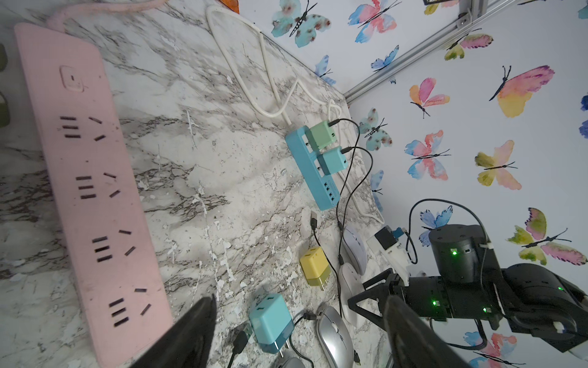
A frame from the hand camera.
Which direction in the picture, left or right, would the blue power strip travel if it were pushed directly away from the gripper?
right

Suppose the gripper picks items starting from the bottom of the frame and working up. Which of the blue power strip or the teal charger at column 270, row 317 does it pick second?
the blue power strip

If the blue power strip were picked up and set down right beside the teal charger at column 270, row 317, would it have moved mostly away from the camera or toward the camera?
toward the camera

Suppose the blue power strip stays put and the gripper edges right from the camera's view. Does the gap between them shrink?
yes

